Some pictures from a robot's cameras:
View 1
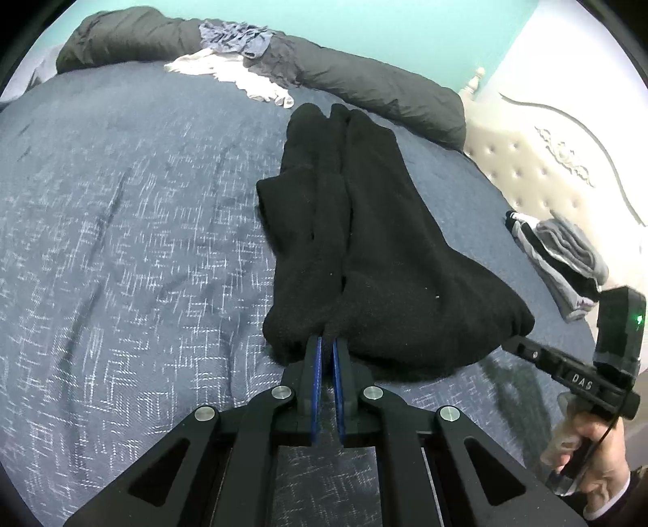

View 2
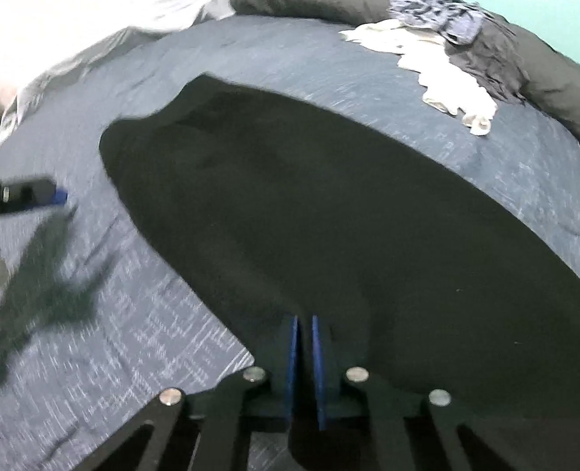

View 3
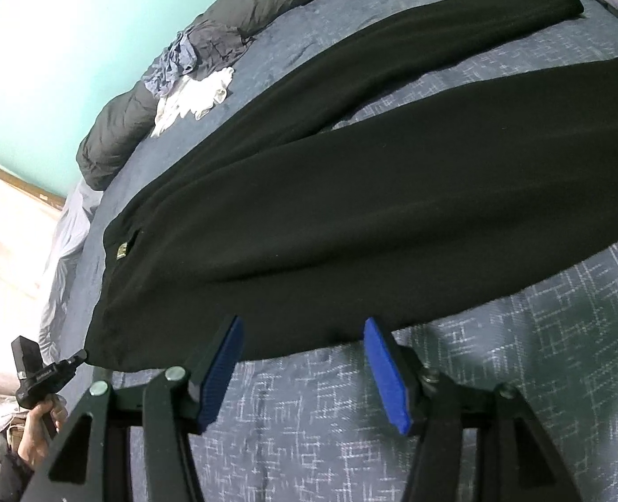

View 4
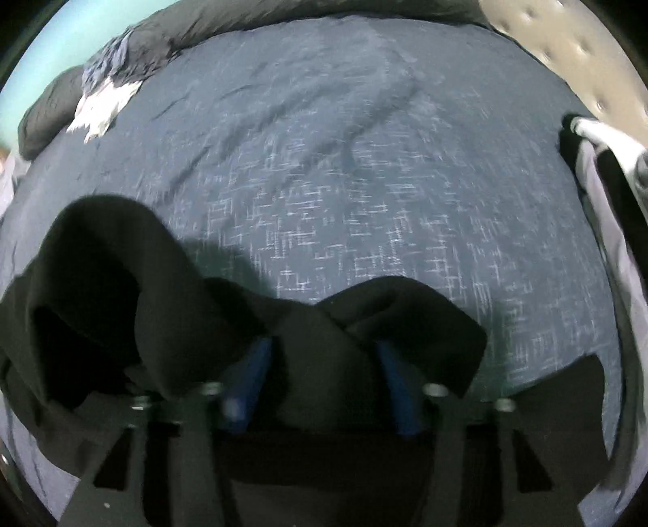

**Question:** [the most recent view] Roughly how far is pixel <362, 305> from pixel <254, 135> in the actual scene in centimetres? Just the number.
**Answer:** 18.9

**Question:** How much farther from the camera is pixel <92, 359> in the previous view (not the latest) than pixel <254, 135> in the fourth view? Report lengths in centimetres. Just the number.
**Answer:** 12.5

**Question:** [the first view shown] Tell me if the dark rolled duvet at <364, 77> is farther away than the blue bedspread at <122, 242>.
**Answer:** Yes.

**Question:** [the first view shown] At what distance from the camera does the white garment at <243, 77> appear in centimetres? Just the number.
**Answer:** 48.5

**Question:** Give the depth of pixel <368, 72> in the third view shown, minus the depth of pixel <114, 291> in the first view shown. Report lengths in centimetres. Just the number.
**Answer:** 10.6

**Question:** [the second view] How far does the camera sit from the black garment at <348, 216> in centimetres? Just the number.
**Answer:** 16.3

